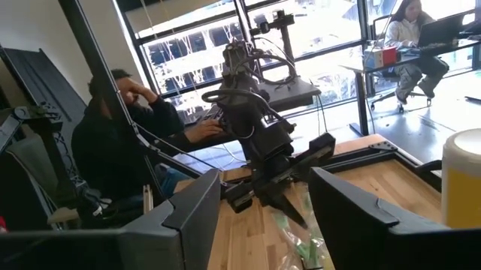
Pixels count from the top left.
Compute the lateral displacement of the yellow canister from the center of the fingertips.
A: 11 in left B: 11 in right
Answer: B
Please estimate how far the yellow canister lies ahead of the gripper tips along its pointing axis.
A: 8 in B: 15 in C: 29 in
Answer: A
